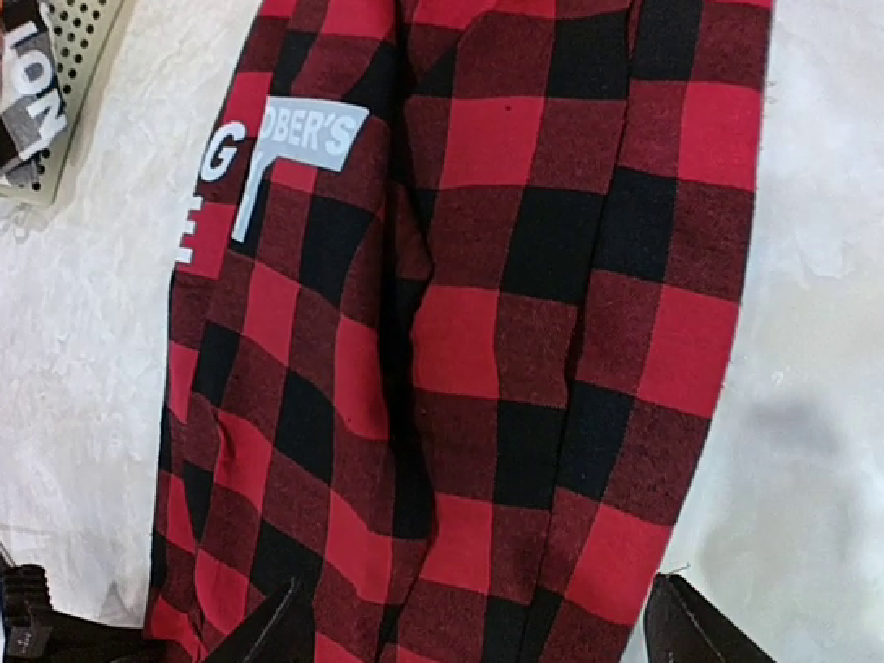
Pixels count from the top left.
1. To get my fingers lined up with the plaid shirt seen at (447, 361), which way and how far do I move sideways? Measure in centimetres. Tell me briefly.
Close to 1.0 centimeters left.
2. Would the hand remain short of the plaid shirt following a 5 centimeters forward move along its axis? (Y/N)
Y
